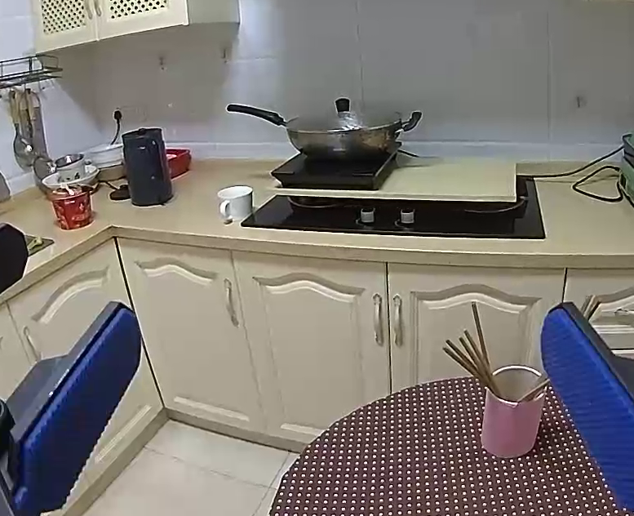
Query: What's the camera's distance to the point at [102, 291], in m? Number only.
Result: 1.369
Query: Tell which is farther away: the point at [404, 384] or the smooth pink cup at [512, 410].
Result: point at [404, 384]
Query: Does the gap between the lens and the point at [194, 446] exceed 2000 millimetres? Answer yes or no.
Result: no
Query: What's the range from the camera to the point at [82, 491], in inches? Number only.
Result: 51.2
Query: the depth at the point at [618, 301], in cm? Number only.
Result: 97.8
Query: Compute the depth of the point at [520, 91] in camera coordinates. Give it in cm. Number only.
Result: 137.1
